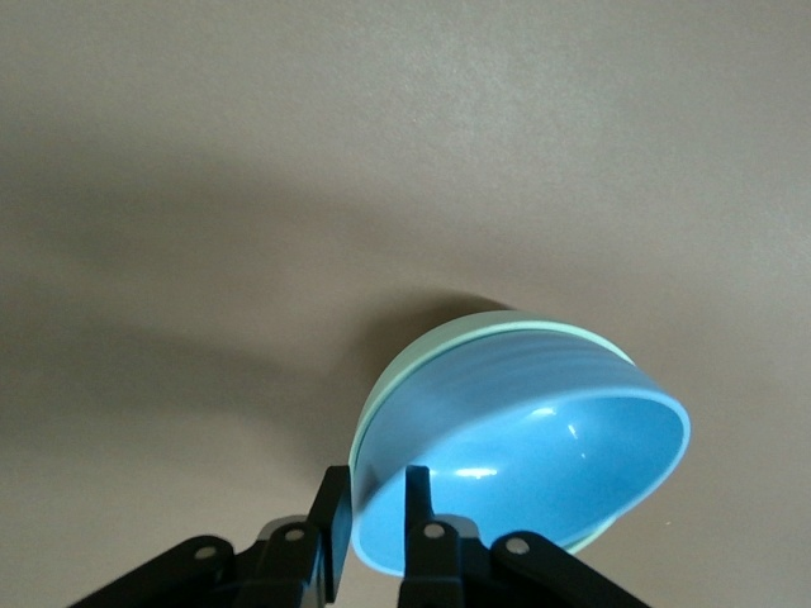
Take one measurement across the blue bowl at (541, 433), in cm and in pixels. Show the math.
Actual span ≈ 12.4 cm
Edges: (350, 455), (684, 411)
Span in the image = √((684 − 350)² + (455 − 411)²) = 337 px
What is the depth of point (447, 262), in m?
0.233
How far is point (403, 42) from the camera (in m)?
0.198
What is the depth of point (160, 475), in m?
0.243
